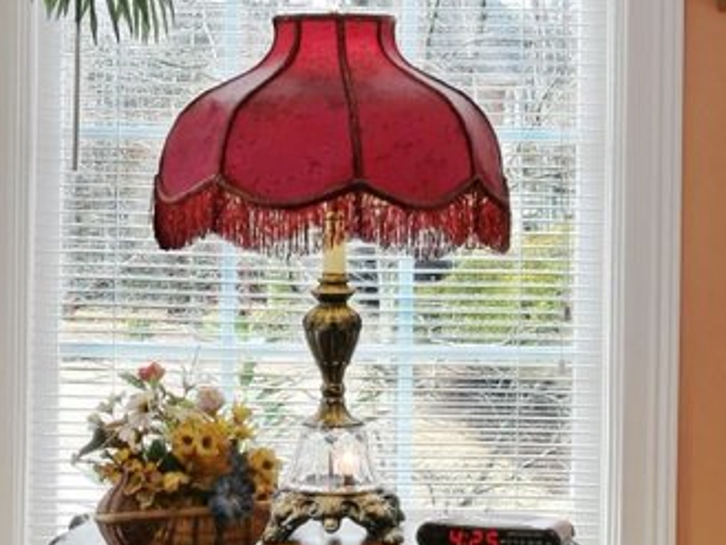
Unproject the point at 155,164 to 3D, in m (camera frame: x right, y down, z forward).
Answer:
(-0.36, -0.19, 3.18)

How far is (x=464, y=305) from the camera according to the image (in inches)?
125

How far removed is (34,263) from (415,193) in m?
0.97

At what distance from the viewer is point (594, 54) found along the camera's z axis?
10.4 feet

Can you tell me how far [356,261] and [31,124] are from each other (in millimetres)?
602

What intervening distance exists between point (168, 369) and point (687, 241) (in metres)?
0.92

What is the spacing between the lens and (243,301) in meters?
3.17

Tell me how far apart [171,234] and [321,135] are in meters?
0.27

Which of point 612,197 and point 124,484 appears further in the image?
point 612,197

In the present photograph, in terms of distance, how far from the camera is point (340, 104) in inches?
93.5

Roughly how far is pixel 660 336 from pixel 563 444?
0.25m

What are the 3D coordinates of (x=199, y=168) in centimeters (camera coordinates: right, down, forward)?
(-21, -14, 239)

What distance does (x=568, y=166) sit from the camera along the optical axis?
10.4 ft

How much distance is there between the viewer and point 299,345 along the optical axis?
3.17 m

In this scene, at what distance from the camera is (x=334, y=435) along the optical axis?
2.55m

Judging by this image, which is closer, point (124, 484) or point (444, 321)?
point (124, 484)

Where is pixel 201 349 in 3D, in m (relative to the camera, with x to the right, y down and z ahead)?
(-0.28, 0.13, 3.16)

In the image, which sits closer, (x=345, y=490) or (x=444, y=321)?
(x=345, y=490)

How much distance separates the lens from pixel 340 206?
2.44 m

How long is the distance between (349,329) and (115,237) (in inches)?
28.6

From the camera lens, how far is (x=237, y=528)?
2216 mm
